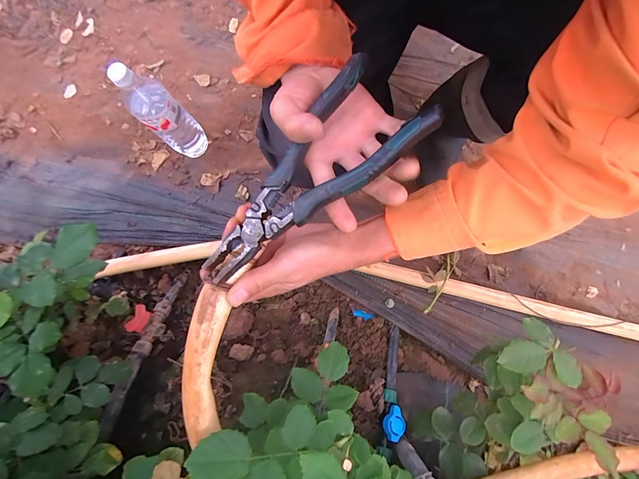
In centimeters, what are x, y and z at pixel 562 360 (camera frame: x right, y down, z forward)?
(23.4, 11.7, 30.8)

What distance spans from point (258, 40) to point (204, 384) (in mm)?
314

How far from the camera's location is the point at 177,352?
1.786 ft

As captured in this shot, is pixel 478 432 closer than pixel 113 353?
Yes

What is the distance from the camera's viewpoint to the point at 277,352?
0.544 m

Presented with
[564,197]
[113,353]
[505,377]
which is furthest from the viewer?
[113,353]

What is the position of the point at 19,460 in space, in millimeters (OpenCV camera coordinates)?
(-296, 218, 316)

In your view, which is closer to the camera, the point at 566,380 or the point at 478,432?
the point at 566,380

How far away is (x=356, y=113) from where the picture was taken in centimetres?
28.3

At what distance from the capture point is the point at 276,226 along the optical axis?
25.5 cm

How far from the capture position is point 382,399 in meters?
0.508

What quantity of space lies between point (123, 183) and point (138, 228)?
122 millimetres

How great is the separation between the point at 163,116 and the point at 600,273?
2.858 feet

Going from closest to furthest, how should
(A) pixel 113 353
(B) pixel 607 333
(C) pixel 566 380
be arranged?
(C) pixel 566 380 → (A) pixel 113 353 → (B) pixel 607 333

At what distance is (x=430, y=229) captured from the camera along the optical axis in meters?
0.275

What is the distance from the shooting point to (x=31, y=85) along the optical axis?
0.750 meters

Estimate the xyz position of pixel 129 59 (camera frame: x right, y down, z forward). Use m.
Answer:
(-0.444, -0.422, 0.748)

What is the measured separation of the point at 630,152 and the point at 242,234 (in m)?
0.283

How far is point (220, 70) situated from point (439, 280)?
663 millimetres

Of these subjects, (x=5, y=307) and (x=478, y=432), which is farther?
(x=478, y=432)

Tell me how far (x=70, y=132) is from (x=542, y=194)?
89.7 cm

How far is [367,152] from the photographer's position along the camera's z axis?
27.9 centimetres

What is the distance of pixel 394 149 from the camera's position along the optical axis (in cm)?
24.1
